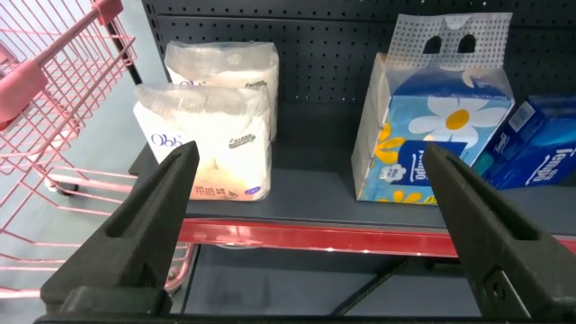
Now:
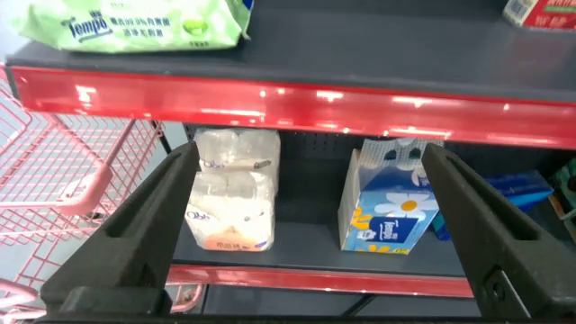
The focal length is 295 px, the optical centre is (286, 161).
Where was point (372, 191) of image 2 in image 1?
[407, 95]
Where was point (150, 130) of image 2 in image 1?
[114, 51]
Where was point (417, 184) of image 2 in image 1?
[470, 85]
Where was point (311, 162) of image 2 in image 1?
[317, 105]
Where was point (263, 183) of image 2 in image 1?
[254, 97]
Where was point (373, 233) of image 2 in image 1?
[403, 170]
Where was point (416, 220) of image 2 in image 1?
[463, 145]
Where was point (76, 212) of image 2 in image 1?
out of view
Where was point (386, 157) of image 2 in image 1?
[426, 50]
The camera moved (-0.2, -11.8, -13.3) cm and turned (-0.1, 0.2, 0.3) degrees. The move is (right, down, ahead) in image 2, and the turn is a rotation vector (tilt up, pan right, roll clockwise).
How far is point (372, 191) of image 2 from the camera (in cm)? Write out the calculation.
Match in image 1: (407, 95)
Lens distortion: small
Corrected for the turn = (407, 95) rotated by (0.1, -0.2, -0.3) degrees = (405, 94)
Parallax in y = 94 - 191 = -97 px
Pixels from centre = 94 - 161 = -67 px
Depth = (focal length × move down - pixels from centre × move ahead) / parallax = (295 × (-11.8) - (-67) × (-13.3)) / (-97) = (-3481 - 891.1) / (-97) = -4372.1 / (-97) = 45.1 cm
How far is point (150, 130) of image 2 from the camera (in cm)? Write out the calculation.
Match in image 1: (114, 51)
Lens distortion: small
Corrected for the turn = (114, 51) rotated by (0.1, -0.2, -0.3) degrees = (112, 51)
Parallax in y = 51 - 130 = -79 px
Pixels from centre = 51 - 161 = -110 px
Depth = (focal length × move down - pixels from centre × move ahead) / parallax = (295 × (-11.8) - (-110) × (-13.3)) / (-79) = (-3481 - 1463) / (-79) = -4944 / (-79) = 62.6 cm
